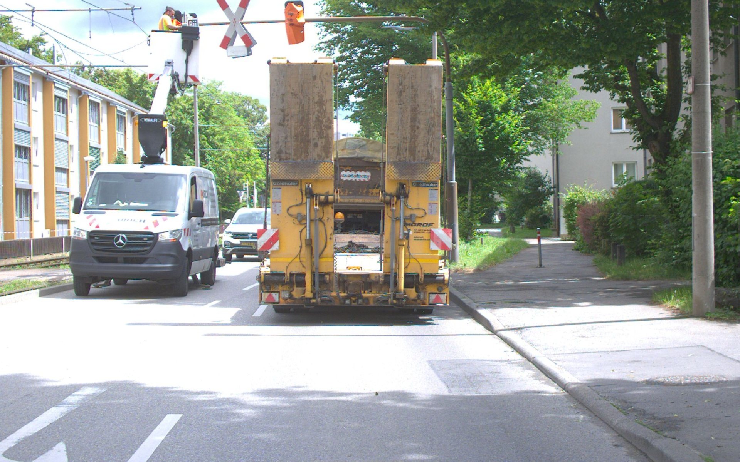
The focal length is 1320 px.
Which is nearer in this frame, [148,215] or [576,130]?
[148,215]

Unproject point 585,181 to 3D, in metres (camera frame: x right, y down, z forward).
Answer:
(10.30, -2.09, 62.45)

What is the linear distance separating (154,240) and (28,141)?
1556 inches

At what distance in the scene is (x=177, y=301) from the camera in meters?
21.4

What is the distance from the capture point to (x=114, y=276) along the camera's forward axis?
73.6ft

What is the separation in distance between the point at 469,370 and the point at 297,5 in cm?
1917

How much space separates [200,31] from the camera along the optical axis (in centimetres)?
3009

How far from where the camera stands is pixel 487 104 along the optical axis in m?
40.2

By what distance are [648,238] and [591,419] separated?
19.9 metres

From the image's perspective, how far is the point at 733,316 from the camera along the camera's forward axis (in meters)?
16.2

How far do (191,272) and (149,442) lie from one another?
44.5 ft

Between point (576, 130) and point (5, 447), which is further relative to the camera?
point (576, 130)

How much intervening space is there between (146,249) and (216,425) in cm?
1275

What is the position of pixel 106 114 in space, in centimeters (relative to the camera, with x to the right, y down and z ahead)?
(-1469, -624, 7436)

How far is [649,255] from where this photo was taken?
2945cm

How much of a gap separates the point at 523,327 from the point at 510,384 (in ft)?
15.9

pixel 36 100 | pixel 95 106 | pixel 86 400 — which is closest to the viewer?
pixel 86 400

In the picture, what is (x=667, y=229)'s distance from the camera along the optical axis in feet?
95.1

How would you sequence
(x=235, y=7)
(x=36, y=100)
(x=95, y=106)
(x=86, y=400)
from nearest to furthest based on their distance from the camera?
(x=86, y=400)
(x=235, y=7)
(x=36, y=100)
(x=95, y=106)

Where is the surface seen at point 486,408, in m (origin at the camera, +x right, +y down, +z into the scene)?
(0.93, 1.42, 10.33)

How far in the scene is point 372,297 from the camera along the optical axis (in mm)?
17098

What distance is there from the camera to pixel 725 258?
62.8 feet

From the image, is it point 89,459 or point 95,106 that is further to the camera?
point 95,106
